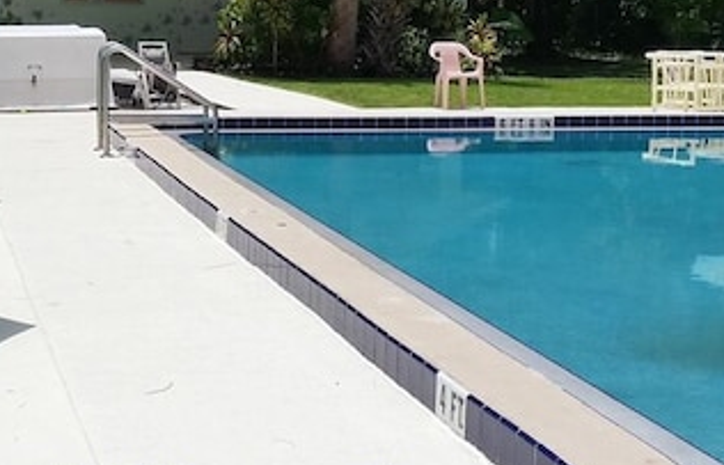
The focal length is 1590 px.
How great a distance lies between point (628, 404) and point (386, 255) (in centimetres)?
357

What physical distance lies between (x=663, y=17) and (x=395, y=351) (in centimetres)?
2158

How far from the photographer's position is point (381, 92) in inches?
828

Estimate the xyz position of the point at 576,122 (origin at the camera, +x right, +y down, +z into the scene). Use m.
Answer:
(2.39, -1.23, 17.74)

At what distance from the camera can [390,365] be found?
21.2ft

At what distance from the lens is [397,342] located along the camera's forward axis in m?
6.42

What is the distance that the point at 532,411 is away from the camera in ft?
17.9

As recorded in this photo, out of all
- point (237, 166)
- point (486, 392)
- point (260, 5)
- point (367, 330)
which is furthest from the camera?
point (260, 5)

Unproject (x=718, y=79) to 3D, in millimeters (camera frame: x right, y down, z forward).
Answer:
(4215, -1821, 18875)

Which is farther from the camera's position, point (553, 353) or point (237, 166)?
point (237, 166)

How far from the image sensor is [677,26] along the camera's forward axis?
26654 mm

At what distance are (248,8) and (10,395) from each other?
18.1 m

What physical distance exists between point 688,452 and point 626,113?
13168 mm

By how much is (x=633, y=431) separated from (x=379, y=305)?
1.87 meters

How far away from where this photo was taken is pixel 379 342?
21.8 feet

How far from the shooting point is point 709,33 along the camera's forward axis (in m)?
27.1

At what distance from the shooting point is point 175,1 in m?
27.5

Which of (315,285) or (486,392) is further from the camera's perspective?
(315,285)

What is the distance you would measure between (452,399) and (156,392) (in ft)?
3.70

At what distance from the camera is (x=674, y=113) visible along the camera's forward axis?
1847cm

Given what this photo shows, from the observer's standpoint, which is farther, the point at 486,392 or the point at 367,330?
the point at 367,330

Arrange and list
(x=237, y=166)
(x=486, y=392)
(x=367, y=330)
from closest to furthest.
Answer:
(x=486, y=392)
(x=367, y=330)
(x=237, y=166)

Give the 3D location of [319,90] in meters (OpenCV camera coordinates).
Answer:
(-0.57, -1.91, 21.22)
